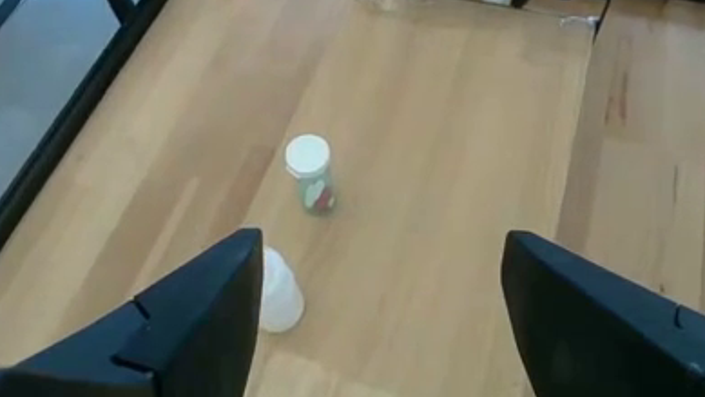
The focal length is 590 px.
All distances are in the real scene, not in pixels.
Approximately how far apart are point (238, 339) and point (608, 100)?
0.586 meters

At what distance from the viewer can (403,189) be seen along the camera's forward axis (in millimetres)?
398

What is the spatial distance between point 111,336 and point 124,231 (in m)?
0.533

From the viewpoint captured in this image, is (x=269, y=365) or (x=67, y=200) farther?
(x=67, y=200)

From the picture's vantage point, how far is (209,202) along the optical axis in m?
0.571

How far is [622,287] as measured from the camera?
82 mm

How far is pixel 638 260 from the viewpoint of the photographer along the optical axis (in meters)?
0.515

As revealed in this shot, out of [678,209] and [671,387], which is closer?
[671,387]

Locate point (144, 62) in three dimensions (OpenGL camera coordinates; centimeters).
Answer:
(-24.3, 15.8, -66.3)

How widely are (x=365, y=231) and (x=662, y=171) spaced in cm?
33.0

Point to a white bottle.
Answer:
(270,292)

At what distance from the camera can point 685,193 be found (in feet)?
1.776

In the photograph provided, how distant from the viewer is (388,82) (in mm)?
442

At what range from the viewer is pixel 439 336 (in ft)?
1.150

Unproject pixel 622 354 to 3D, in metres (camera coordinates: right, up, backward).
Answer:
(0.032, -0.019, -0.072)

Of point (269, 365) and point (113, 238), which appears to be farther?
point (113, 238)

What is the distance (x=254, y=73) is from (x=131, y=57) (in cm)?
15.4

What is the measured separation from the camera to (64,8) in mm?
1967
